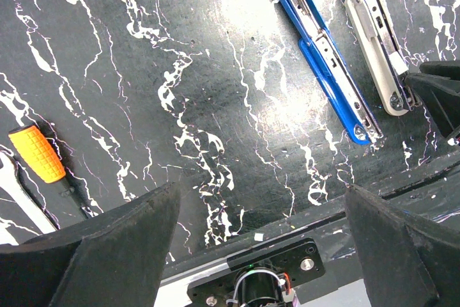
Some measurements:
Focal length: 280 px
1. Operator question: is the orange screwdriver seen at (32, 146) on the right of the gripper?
no
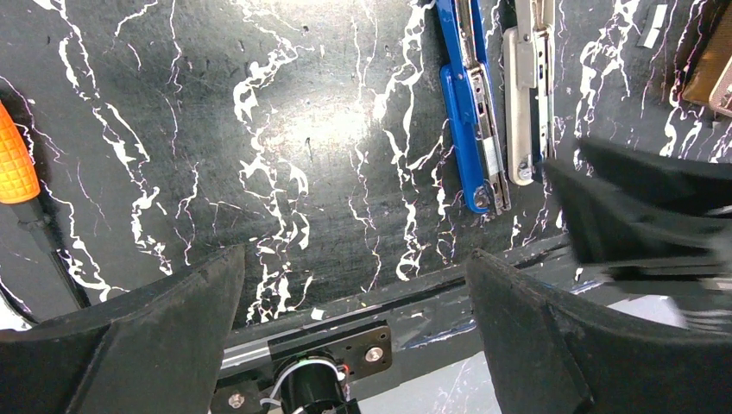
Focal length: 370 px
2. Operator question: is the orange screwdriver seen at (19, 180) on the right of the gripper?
no
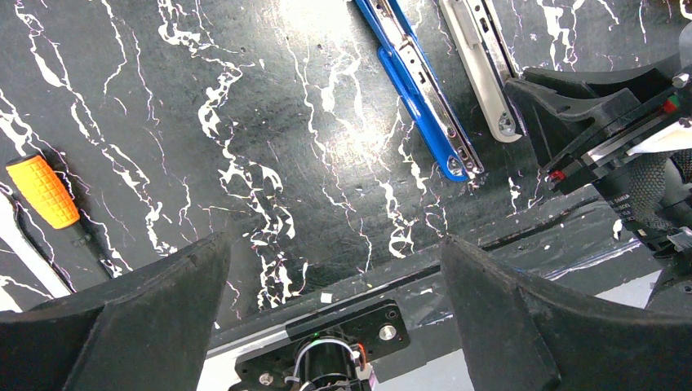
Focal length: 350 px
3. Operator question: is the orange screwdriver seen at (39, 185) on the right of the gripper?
no
